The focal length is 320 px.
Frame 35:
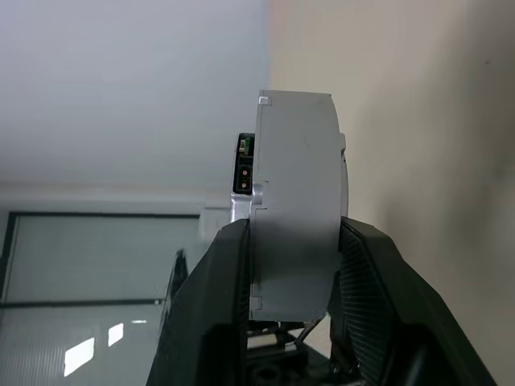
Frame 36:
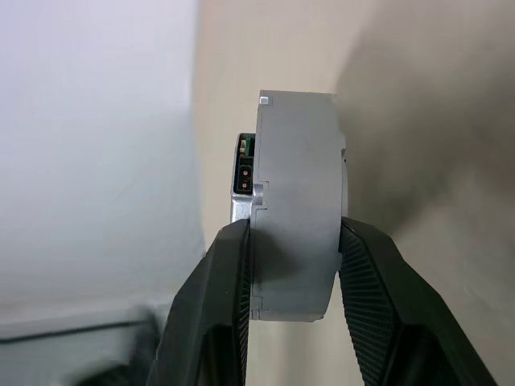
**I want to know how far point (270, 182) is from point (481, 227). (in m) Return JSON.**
{"value_m": 0.064}

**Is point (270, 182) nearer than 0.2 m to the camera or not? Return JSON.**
{"value": true}

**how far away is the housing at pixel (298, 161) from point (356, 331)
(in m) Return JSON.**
{"value_m": 0.047}

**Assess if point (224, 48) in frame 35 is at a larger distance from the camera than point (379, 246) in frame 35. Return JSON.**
{"value": true}

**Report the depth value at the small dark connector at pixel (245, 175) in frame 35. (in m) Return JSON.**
{"value_m": 0.104}

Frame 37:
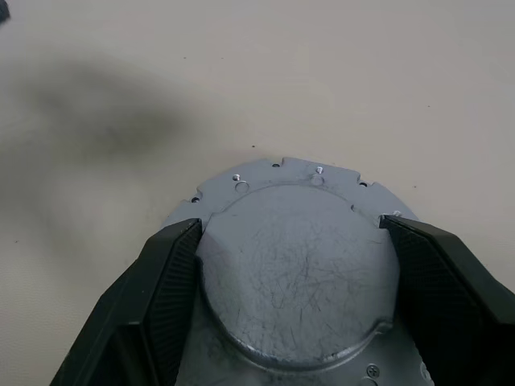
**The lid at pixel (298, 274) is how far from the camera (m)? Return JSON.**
{"value_m": 0.085}

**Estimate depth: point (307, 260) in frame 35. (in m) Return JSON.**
{"value_m": 0.090}

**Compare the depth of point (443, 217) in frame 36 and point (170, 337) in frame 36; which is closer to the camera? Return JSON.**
{"value": "point (170, 337) in frame 36"}

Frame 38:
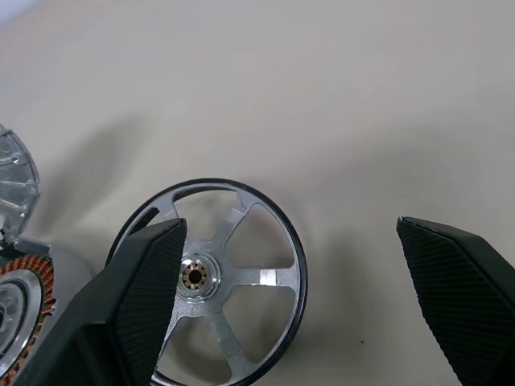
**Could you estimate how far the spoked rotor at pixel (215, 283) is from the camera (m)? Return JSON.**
{"value_m": 0.128}

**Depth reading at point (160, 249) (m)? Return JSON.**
{"value_m": 0.077}

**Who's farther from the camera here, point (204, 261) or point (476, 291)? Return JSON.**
{"value": "point (204, 261)"}

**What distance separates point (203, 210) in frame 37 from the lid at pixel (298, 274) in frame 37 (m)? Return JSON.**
{"value_m": 0.039}

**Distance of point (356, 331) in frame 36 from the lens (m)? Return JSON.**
{"value_m": 0.078}

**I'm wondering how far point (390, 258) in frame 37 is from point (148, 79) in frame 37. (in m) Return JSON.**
{"value_m": 0.166}

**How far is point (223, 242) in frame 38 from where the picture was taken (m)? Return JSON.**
{"value_m": 0.126}

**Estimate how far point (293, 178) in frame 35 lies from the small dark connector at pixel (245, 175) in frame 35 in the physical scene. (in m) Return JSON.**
{"value_m": 0.019}

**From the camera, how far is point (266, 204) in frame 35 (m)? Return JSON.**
{"value_m": 0.089}

